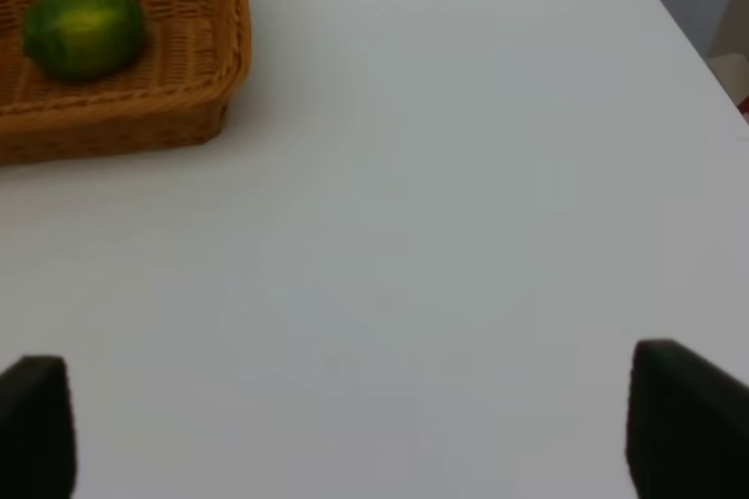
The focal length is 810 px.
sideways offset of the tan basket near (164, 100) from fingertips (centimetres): left by 8.8
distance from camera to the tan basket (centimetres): 48.2
